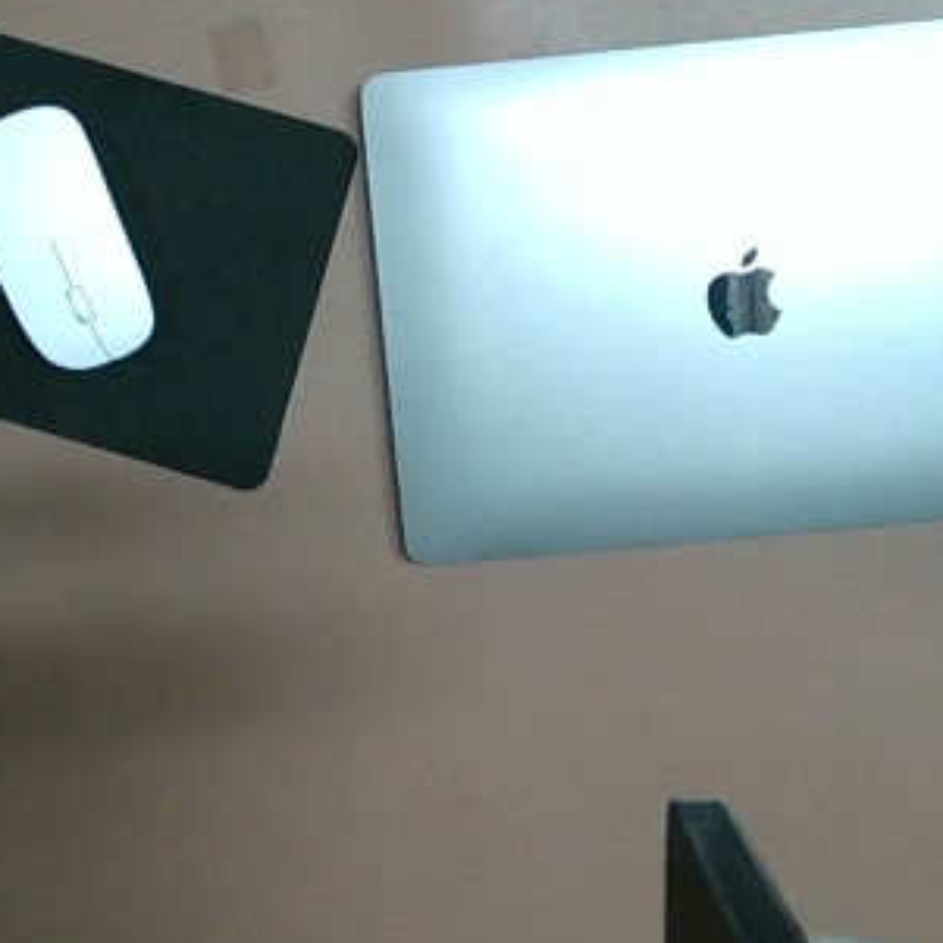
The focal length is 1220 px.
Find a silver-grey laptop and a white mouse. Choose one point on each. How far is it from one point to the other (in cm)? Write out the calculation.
Silver-grey laptop: pixel (769, 283), depth ≈ 51.4 cm
White mouse: pixel (57, 249), depth ≈ 50.5 cm
Difference across the image ≈ 29.9 cm
Depth difference = 51.4 - 50.5 = 0.9 cm
Total distance = √(difference across the image² + depth difference²) = √(29.9² + 0.9²) = 29.9 cm
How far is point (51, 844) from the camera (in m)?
0.56
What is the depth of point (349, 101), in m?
0.52
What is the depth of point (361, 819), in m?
0.55
